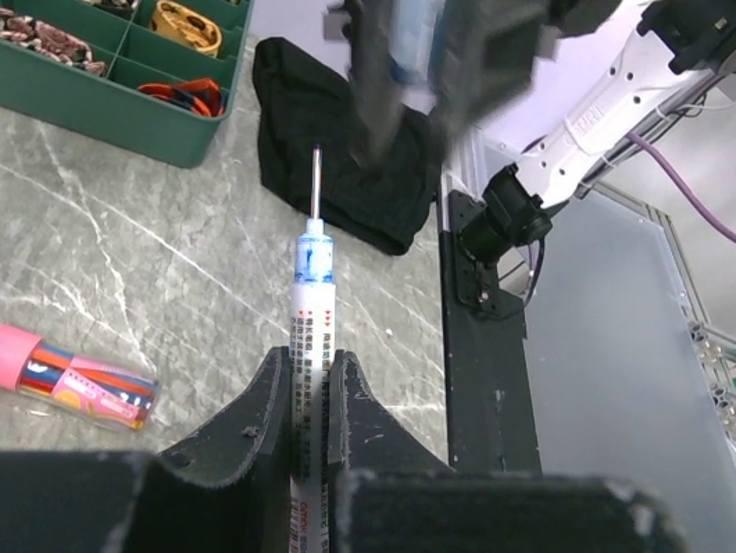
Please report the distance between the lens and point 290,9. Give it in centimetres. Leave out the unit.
78.4

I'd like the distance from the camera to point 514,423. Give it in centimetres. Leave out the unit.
62.0

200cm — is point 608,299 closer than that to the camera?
yes

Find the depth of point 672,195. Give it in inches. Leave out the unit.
44.1

